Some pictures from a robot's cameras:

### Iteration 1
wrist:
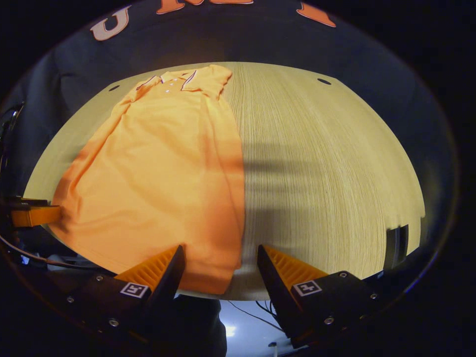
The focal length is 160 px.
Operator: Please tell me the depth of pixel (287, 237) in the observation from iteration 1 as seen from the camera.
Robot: around 144 mm

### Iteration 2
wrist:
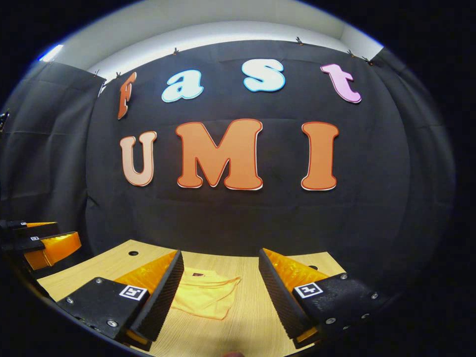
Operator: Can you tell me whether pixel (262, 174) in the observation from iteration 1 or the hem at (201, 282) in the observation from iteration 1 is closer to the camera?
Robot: the hem at (201, 282) in the observation from iteration 1
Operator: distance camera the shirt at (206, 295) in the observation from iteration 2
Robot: around 351 mm
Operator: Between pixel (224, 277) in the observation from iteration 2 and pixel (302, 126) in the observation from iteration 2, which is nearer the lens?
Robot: pixel (224, 277) in the observation from iteration 2
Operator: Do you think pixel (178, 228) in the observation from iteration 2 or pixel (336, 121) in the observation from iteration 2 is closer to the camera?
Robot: pixel (336, 121) in the observation from iteration 2
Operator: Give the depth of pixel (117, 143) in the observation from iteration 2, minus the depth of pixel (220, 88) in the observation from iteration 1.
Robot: 370 mm
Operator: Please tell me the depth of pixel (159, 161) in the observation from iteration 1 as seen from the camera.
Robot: around 180 mm
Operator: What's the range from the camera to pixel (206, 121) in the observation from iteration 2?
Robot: around 598 mm
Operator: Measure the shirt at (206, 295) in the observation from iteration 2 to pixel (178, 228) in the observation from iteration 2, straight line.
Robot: around 392 mm
